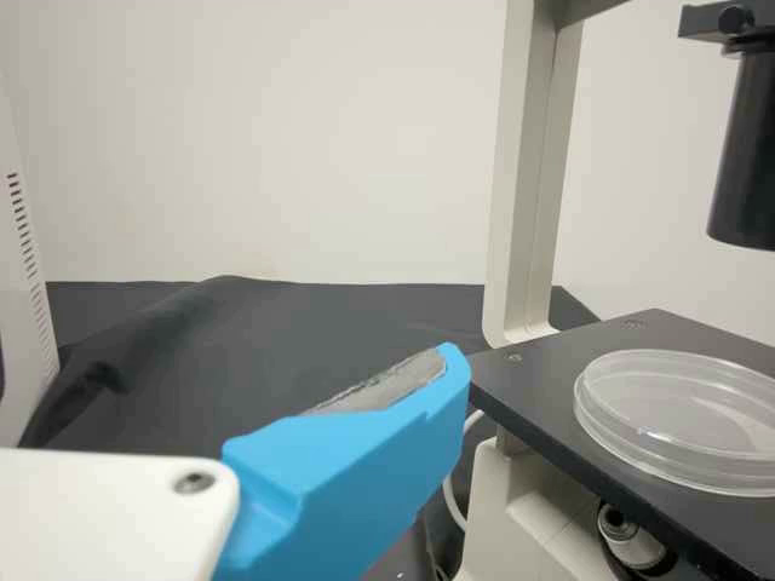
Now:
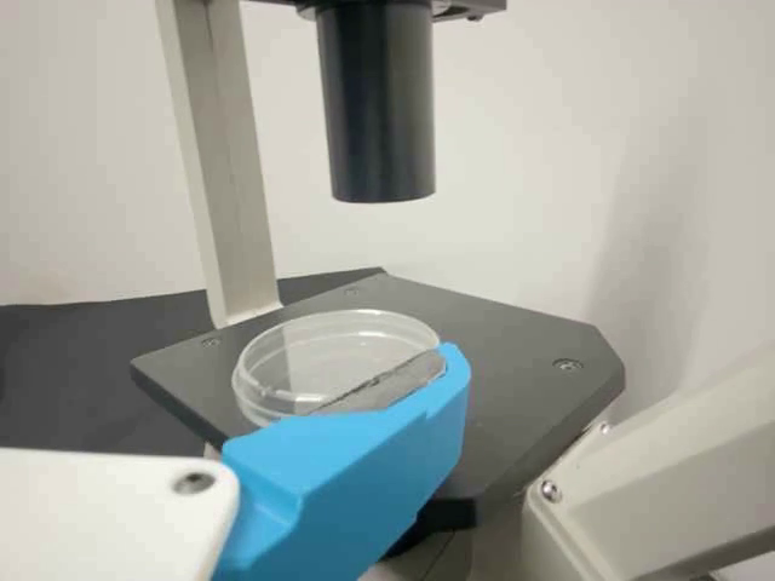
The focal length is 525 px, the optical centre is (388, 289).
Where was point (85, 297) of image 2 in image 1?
[289, 277]
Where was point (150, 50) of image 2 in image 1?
[382, 58]
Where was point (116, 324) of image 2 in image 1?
[318, 307]
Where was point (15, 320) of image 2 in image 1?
[235, 289]
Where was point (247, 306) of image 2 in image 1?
[520, 323]
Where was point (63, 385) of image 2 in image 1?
[282, 356]
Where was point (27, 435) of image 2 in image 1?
[259, 396]
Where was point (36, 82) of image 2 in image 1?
[282, 83]
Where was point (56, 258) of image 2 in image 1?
[272, 239]
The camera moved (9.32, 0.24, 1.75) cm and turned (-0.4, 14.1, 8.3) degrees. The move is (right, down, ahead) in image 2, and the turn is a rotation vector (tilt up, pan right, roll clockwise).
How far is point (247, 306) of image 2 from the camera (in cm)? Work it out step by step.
Match in image 1: (520, 323)
Lens distortion: small
With the camera's turn undone = (520, 323) rotated by (0.4, -14.1, -8.3) degrees = (392, 309)
Disparity in x = 392 - 247 = 145 px
Pixels from centre = 392 - 388 = 4 px
Depth = (focal length × move right - pixels from centre × move ahead) / disparity = (525 × 9.32 - 4 × 1.75) / 145 = (4893 - 7) / 145 = 4886 / 145 = 33.7 cm
